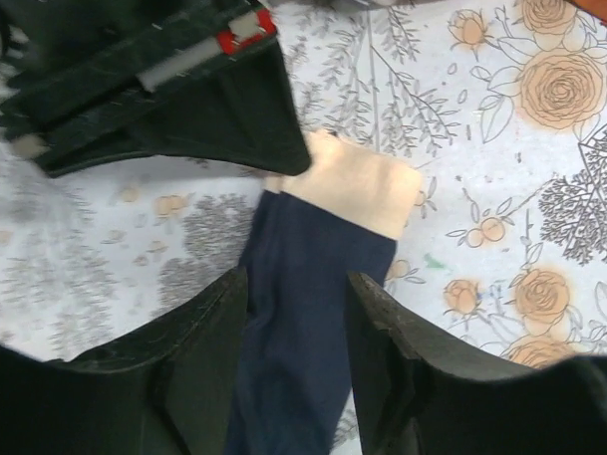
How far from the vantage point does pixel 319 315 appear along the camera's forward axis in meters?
0.23

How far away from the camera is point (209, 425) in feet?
0.30

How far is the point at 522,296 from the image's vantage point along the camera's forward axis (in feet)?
0.74

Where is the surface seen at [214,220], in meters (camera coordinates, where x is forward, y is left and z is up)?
(0.250, 0.052, 0.004)

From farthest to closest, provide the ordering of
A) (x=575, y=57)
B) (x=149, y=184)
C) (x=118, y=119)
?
(x=149, y=184), (x=575, y=57), (x=118, y=119)

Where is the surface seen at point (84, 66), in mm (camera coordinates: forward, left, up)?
(133, 69, 51)

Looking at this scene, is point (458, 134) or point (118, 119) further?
point (458, 134)

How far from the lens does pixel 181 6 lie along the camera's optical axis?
13.6 centimetres

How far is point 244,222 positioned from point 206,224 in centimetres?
2.3

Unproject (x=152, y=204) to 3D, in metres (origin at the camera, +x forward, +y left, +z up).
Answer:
(0.256, 0.090, 0.014)

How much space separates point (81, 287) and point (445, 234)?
0.726ft

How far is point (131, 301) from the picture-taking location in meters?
0.26

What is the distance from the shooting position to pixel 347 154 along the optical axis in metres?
0.23

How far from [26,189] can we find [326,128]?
0.640ft

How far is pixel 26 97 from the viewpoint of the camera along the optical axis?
0.436 feet

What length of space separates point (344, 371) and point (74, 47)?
0.20 meters

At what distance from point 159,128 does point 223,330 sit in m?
0.10

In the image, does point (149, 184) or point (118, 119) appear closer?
point (118, 119)

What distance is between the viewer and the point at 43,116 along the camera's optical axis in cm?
14.0

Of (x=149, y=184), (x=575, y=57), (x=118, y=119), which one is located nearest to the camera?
(x=118, y=119)

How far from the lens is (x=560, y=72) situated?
0.22 m

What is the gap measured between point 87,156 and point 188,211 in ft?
0.31
